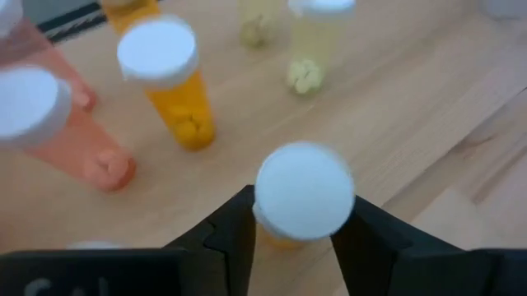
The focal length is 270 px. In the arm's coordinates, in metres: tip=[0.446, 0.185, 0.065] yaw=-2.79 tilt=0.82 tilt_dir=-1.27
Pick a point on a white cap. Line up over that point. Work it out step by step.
White cap: at (305, 187)
Going straight down, the gripper lands at: (290, 197)
Error right in the picture ≈ -0.001 m
Error up in the picture ≈ -0.007 m (measured parallel to the ground, though from here the point appears above the landing spot)
Picture right, in the arm's axes = (cos(yaw), sin(yaw)) = (cos(-2.79), sin(-2.79)) = (-0.939, -0.344)
Picture up, in the arm's axes = (-sin(yaw), cos(yaw)) = (0.344, -0.939)
Move = error right · picture right + error up · picture up = -0.001 · (-0.939, -0.344) + (-0.007) · (0.344, -0.939) = (-0.001, 0.007) m
New position = tip + move = (0.446, 0.185) + (-0.001, 0.007) = (0.445, 0.192) m
Distance to move = √((-0.001)² + 0.007²) = 0.007 m
Lined up before moving (within 0.02 m)? 0.007 < 0.02, so yes
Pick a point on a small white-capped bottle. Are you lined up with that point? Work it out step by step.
Small white-capped bottle: at (321, 16)
Going straight down, the gripper lands at: (290, 197)
Error right in the picture ≈ 0.009 m
Error up in the picture ≈ 0.060 m
Picture right, in the arm's axes = (cos(yaw), sin(yaw)) = (cos(-2.79), sin(-2.79)) = (-0.939, -0.344)
Picture up, in the arm's axes = (-sin(yaw), cos(yaw)) = (0.344, -0.939)
Move = error right · picture right + error up · picture up = 0.009 · (-0.939, -0.344) + 0.060 · (0.344, -0.939) = (0.012, -0.059) m
New position = tip + move = (0.446, 0.185) + (0.012, -0.059) = (0.458, 0.126) m
Distance to move = √(0.012² + (-0.059)²) = 0.060 m
Lined up (within 0.02 m)? 0.060 ≥ 0.02, so no
